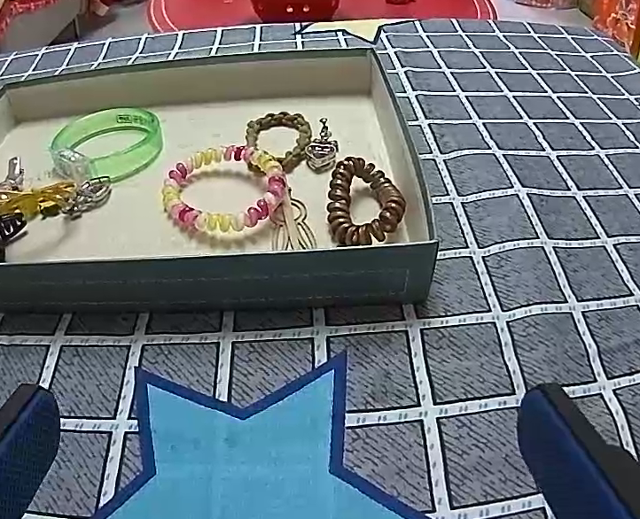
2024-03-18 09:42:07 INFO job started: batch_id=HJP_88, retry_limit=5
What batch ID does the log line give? HJP_88
Looking at this photo, what's the depth of the point seen at (293, 233)? 269 millimeters
What's the depth to the light blue star motif seen at (249, 507)? 173 millimeters
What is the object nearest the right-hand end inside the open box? It is a brown spiral coil hair tie.
Distance between pixel (268, 387) and pixel (183, 375) please 36 millimeters
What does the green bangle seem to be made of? Translucent plastic
Distance, the light blue star motif seen at (249, 507) to the point seen at (293, 233)? 138 millimeters
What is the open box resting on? A grey checked cloth
